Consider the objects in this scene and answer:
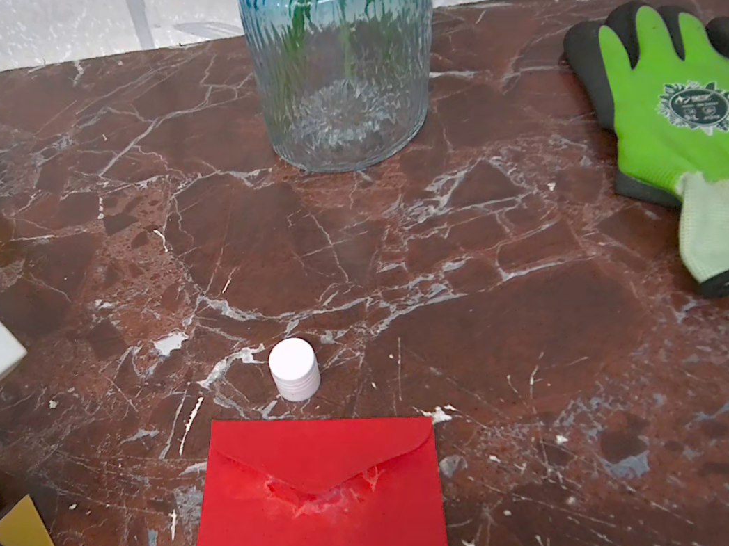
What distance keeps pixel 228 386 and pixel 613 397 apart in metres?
0.185

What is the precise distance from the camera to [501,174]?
34.2 centimetres

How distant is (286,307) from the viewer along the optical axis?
0.923 feet

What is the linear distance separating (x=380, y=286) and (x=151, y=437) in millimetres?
154

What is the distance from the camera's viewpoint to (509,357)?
256 millimetres

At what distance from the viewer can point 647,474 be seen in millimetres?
219

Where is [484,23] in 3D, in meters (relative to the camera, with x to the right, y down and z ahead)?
(0.096, -0.200, 0.464)

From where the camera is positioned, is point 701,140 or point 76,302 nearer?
point 76,302

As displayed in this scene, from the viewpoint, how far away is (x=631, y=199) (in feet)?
1.046

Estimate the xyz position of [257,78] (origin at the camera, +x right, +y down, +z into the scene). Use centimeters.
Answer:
(-7.6, -12.5, 33.0)

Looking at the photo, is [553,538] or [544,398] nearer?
[553,538]

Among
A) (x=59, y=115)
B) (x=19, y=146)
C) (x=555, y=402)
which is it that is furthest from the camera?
(x=59, y=115)

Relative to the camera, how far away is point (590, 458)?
223 mm

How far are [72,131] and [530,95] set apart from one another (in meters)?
0.408

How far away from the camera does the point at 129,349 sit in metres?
0.267

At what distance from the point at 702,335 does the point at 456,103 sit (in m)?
0.220

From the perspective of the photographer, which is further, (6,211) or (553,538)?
(6,211)

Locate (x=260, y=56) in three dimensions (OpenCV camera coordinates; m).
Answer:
(-0.071, -0.131, 0.312)

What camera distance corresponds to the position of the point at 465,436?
0.754 ft

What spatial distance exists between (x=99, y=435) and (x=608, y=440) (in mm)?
250

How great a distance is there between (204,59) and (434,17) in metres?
0.228

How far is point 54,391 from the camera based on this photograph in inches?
9.81

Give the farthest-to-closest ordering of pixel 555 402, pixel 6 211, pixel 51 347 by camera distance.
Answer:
pixel 6 211 > pixel 51 347 > pixel 555 402
